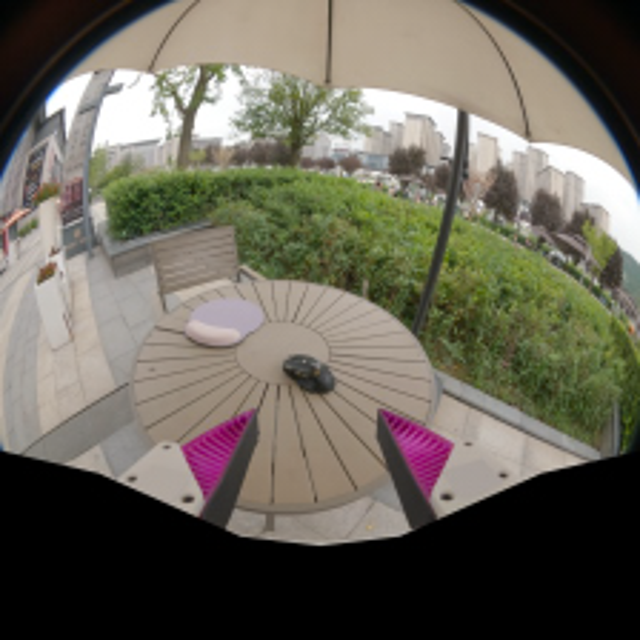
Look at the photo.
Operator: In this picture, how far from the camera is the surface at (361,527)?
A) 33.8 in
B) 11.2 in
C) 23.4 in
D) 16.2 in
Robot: A
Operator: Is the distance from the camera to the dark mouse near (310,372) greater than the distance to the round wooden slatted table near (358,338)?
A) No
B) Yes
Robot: A
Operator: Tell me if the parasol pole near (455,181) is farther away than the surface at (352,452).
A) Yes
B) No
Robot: A
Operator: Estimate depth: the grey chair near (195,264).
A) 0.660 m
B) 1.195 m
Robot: B
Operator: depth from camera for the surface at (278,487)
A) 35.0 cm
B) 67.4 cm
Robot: A
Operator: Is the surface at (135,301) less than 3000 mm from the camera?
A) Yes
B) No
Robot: A
